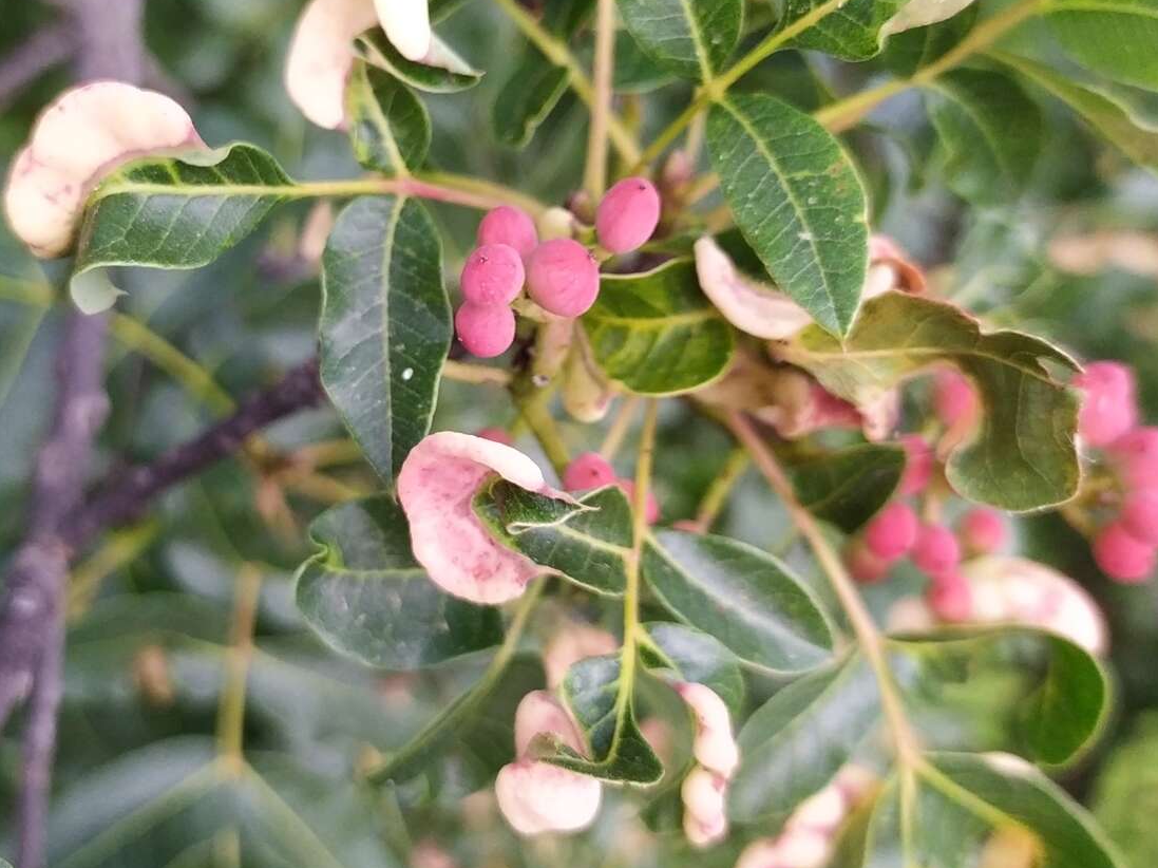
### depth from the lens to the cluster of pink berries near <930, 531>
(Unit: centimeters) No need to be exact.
24

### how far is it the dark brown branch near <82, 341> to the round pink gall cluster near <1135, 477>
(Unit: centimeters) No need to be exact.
16

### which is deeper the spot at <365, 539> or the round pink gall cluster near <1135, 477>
round pink gall cluster near <1135, 477>

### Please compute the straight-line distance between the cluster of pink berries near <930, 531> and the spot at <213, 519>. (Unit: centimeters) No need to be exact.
13

